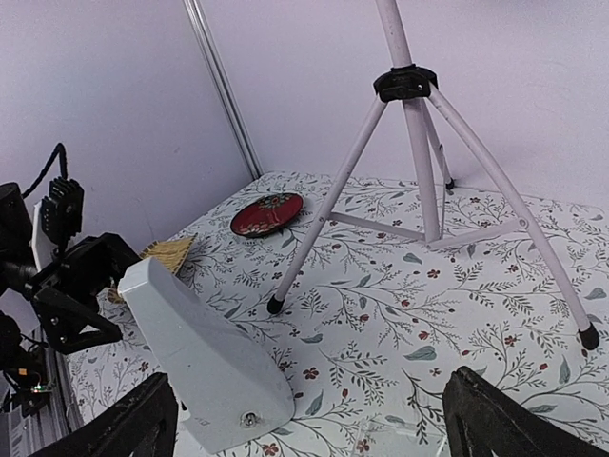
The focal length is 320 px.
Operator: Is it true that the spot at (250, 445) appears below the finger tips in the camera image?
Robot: yes
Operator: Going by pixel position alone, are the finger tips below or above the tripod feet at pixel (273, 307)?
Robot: below
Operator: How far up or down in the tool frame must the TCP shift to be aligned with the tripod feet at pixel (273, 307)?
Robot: 18.7 cm down
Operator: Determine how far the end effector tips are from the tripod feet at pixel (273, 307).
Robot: 33.3 cm
